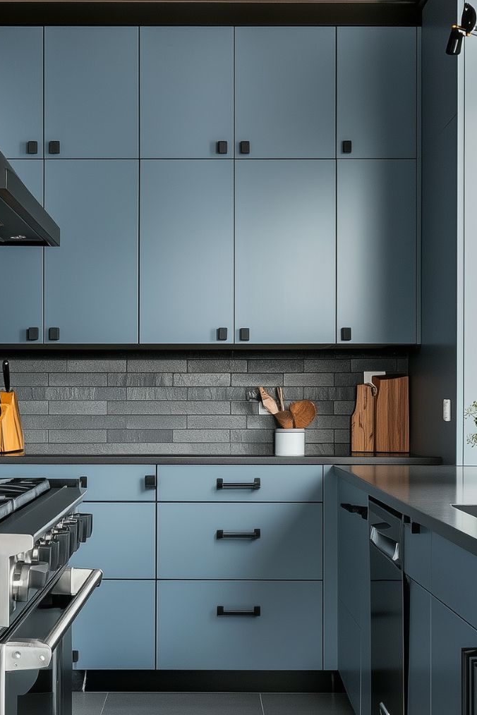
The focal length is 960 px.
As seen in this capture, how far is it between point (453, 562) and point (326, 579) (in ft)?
5.87

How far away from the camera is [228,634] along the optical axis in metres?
3.59

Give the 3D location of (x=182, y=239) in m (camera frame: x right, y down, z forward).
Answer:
(-0.23, -0.48, 3.93)

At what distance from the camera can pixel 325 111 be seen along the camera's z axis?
13.0ft

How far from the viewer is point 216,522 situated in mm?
3609

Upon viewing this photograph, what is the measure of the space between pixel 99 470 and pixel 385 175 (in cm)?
165

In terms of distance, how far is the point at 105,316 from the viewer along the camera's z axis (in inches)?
155

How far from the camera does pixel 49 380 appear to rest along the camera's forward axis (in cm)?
421

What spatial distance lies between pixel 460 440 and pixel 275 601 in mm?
923

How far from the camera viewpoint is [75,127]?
3937 millimetres

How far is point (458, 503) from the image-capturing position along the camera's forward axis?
88.3 inches

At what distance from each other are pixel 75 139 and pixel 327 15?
114 cm

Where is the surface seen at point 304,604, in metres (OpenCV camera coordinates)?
(0.25, 0.94, 3.61)

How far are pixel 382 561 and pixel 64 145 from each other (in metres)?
2.23

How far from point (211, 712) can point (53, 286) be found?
178cm

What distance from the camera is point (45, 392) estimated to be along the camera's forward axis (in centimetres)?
420

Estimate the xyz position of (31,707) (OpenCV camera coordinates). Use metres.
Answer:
(-0.43, 0.73, 1.98)

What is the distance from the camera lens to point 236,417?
13.9ft
